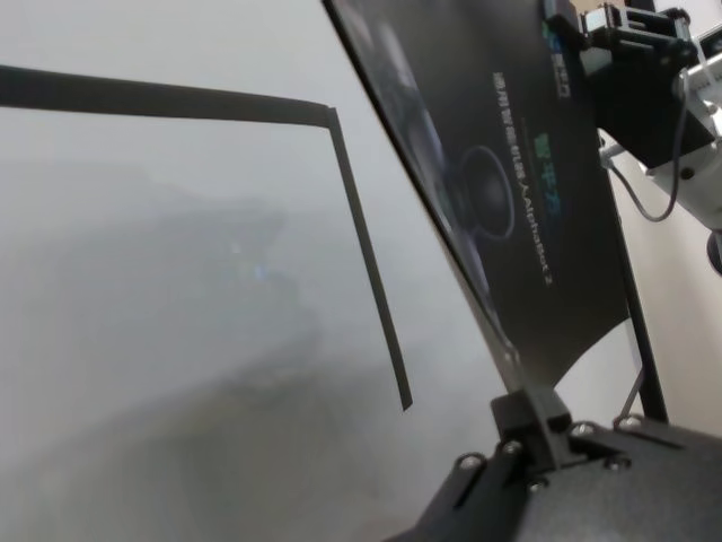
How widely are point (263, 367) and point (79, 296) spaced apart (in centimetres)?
11.1

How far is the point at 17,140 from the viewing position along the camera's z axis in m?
0.26

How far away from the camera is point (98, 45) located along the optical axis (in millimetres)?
302

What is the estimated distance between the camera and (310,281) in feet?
1.36

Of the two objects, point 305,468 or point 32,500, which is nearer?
point 32,500

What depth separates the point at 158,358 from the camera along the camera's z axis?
30.2 centimetres

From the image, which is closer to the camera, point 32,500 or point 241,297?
point 32,500

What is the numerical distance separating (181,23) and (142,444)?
21.0 cm

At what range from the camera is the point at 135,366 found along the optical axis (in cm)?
29.1

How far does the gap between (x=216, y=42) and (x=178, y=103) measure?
0.05 meters

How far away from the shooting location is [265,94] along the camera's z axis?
1.334 feet

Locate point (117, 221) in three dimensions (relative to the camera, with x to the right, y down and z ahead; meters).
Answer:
(-0.109, -0.027, 0.296)

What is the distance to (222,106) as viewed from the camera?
0.37 metres

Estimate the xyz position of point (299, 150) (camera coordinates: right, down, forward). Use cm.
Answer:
(-4.4, -8.4, 42.9)

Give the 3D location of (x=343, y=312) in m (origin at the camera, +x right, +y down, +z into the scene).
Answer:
(-0.017, 0.018, 0.438)

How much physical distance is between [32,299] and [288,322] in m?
0.15

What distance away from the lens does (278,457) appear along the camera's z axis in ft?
1.18

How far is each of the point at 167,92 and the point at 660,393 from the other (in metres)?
1.34

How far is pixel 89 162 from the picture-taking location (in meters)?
0.29

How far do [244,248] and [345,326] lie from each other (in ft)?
0.33

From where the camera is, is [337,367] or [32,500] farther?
[337,367]
